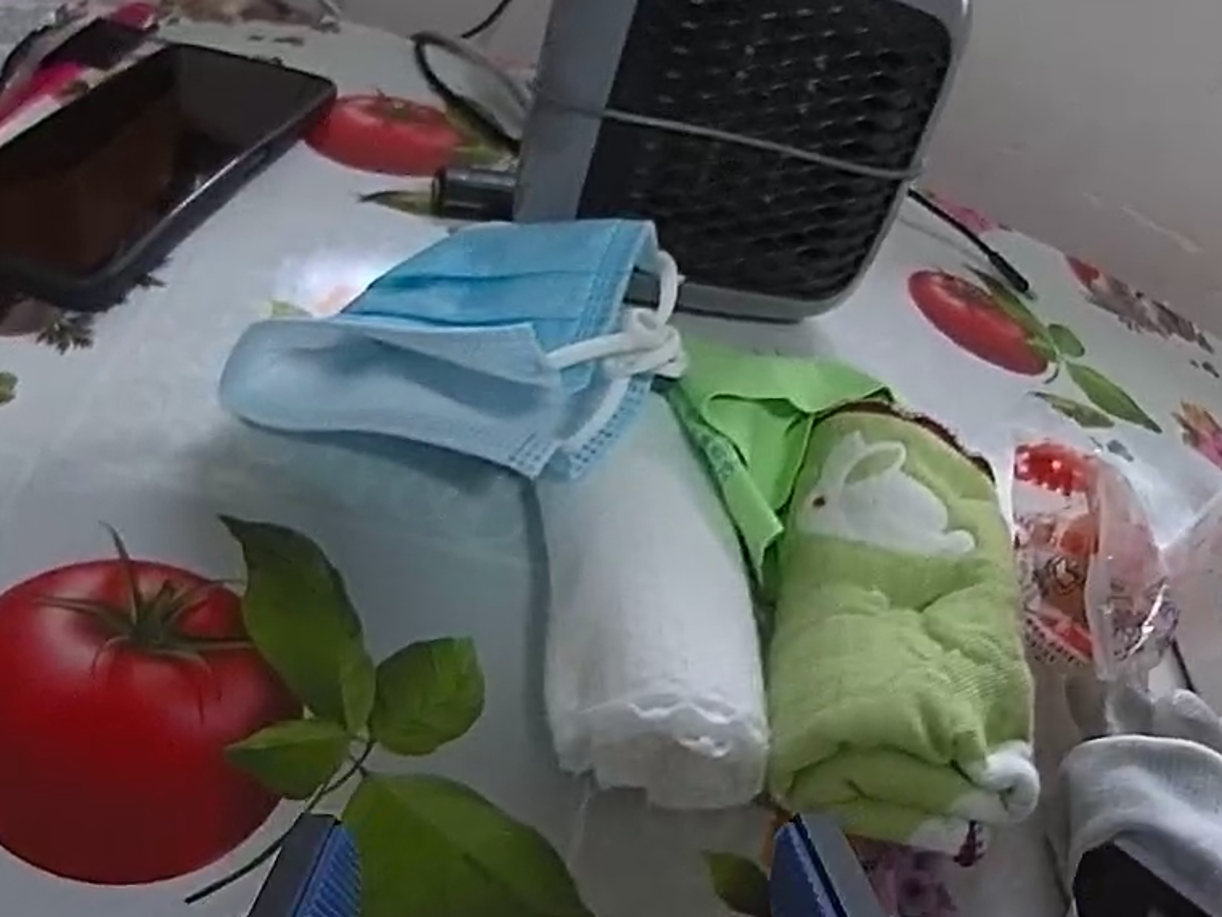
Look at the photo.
1. Let me know whether the white towel roll exceeds 8 cm in width.
No
2. How far does the camera sit from the grey heater in centimeters? Just the number.
22.4
3. How far into the scene is the white towel roll, counting from the camera in centimeters? Just the number.
16.8
